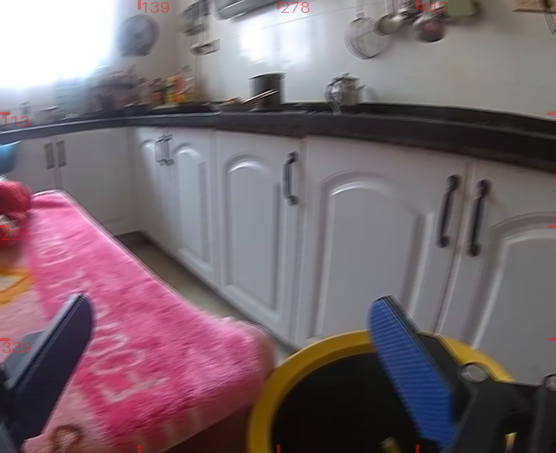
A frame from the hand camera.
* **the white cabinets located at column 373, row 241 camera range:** 684 mm
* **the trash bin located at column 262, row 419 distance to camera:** 260 mm
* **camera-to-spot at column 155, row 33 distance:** 1985 mm
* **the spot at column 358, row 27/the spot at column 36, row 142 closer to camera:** The spot at column 358, row 27
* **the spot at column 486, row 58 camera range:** 827 mm
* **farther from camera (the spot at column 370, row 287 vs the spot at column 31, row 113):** The spot at column 31, row 113
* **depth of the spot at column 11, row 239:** 399 mm
